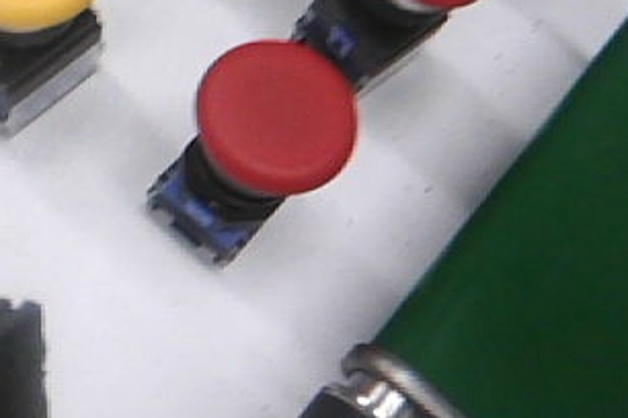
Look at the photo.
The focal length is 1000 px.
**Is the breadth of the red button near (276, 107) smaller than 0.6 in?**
No.

